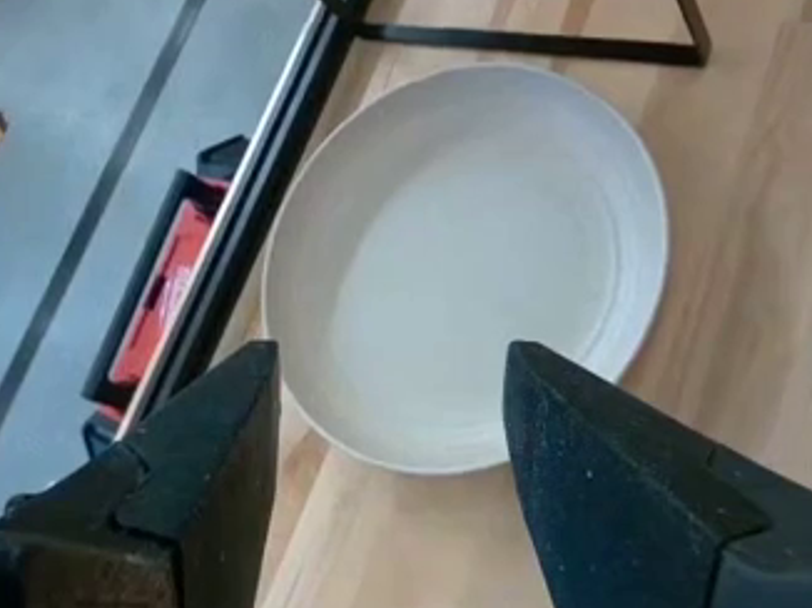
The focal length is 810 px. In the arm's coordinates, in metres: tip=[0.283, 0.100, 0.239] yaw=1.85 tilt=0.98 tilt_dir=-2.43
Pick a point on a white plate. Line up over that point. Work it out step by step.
White plate: at (469, 230)
Spot straight below the gripper: (720, 568)
Gap right in the picture ~ -0.080 m
Gap up in the picture ~ 0.162 m
Picture right, in the arm's axes = (cos(yaw), sin(yaw)) = (cos(1.85), sin(1.85)) = (-0.276, 0.961)
Picture up, in the arm's axes = (-sin(yaw), cos(yaw)) = (-0.961, -0.276)
Move = gap right * picture right + gap up * picture up = -0.080 * (-0.276, 0.961) + 0.162 * (-0.961, -0.276) = (-0.134, -0.122) m
Goal = tip + move = (0.283, 0.100) + (-0.134, -0.122) = (0.149, -0.022) m
Length of the move = sqrt((-0.134)**2 + (-0.122)**2) = 0.181 m
Already lined up (within 0.02 m)? 0.181 >= 0.02, so no
